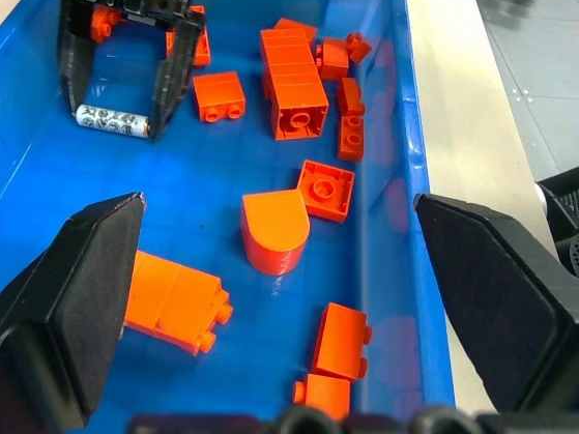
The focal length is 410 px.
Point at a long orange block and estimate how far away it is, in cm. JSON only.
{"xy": [345, 330], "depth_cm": 18.1}
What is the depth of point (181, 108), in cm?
26.7
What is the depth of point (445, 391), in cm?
13.1
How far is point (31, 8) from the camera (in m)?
0.232
